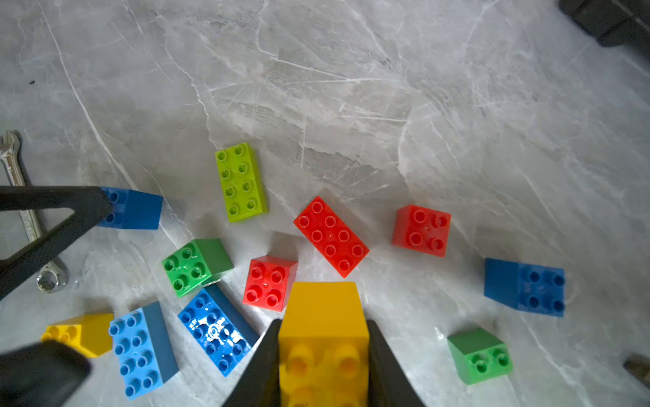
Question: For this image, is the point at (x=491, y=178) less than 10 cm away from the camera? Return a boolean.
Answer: false

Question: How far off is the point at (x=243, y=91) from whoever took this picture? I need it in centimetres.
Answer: That's 23.9 cm.

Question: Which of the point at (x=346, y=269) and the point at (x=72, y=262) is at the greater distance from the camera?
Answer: The point at (x=72, y=262) is more distant.

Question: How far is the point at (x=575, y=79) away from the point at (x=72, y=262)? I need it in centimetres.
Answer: About 52.0 cm, straight-line.

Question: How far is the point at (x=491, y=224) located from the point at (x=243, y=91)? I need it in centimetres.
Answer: My estimate is 26.9 cm.

